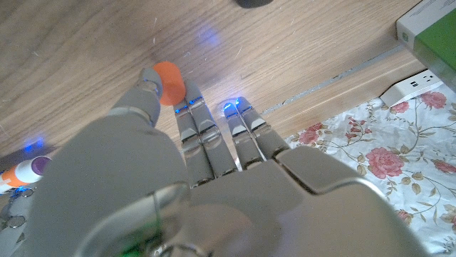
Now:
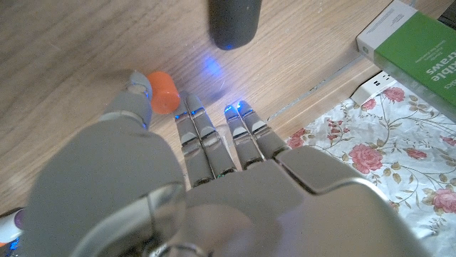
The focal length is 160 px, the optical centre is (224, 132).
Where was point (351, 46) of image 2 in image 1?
[389, 30]
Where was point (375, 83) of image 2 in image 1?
[413, 83]
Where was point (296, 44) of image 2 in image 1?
[324, 17]
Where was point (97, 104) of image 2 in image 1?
[118, 48]
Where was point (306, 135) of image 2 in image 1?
[323, 131]
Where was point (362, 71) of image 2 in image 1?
[398, 67]
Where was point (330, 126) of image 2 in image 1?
[350, 125]
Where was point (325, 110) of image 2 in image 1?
[348, 106]
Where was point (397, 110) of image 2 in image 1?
[433, 117]
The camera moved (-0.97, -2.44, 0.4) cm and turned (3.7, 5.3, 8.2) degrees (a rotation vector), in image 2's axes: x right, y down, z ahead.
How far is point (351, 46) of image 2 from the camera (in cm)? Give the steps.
Same point in image 1: (389, 30)
Lens distortion: small, but non-square pixels can throw off triangulation
Depth by eye ≈ 28.5 cm
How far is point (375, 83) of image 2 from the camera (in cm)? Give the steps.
Same point in image 1: (413, 83)
Lens distortion: small
Without the rotation = (413, 83) rotated by (-3.7, -5.3, -8.2) degrees = (371, 76)
Parallax in y = 76 - 83 = -7 px, too small to triangulate
Depth by eye ≈ 50.8 cm
